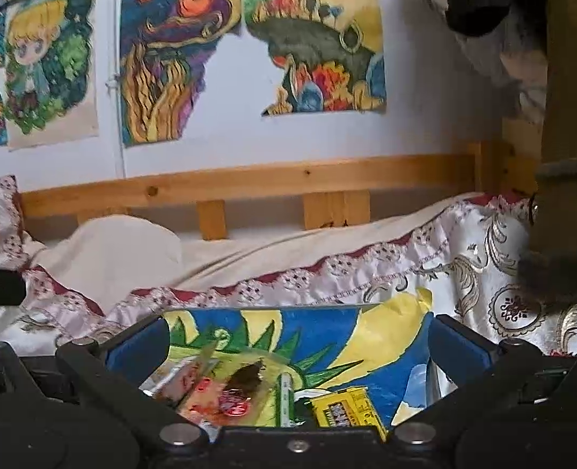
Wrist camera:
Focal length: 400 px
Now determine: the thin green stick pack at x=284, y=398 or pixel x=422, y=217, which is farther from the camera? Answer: Pixel x=422, y=217.
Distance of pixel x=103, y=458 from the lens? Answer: Approx. 4.7cm.
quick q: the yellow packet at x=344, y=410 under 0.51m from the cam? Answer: Yes.
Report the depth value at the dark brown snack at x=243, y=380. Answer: Approx. 36.9cm.
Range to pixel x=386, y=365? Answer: Approx. 39.2cm.
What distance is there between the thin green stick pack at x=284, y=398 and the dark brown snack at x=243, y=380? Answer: Approx. 4.5cm.
